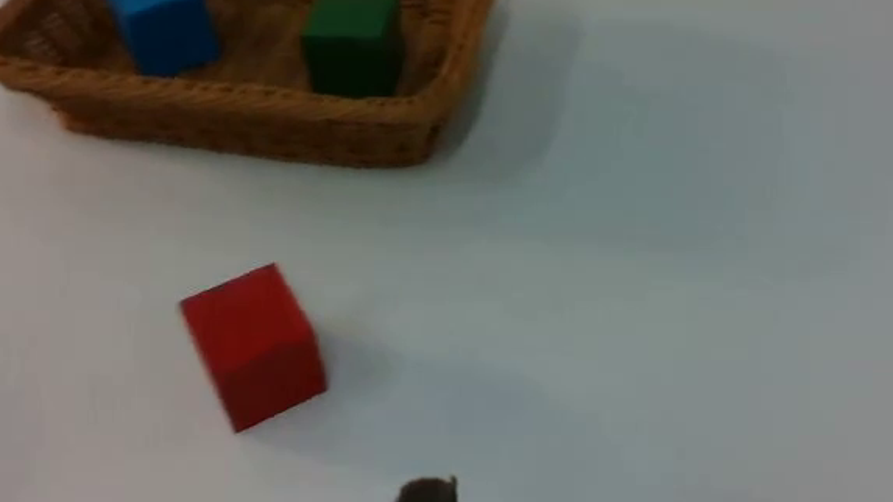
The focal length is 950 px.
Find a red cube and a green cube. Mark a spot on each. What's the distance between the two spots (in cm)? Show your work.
Red cube: pixel (254, 337), depth ≈ 42.7 cm
Green cube: pixel (351, 38), depth ≈ 55.5 cm
Difference across the image ≈ 17.0 cm
Depth difference = 55.5 − 42.7 = 12.8 cm
Distance = √(difference across the image² + depth difference²) = √(17.0² + 12.8²) = 21.3 cm
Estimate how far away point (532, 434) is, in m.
0.45
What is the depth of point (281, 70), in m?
0.62
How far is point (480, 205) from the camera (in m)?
0.55
